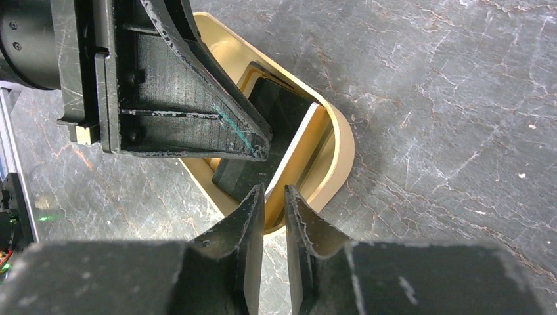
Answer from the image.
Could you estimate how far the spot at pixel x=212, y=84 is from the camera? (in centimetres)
Its depth is about 14.4 centimetres.
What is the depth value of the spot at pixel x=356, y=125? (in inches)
Around 7.6 inches.
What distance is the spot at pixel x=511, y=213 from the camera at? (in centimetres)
Close to 14.7 centimetres.
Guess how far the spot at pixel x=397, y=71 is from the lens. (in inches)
Approximately 7.2 inches.
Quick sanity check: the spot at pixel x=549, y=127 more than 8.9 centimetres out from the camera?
Yep
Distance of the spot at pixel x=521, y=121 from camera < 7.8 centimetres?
Nope
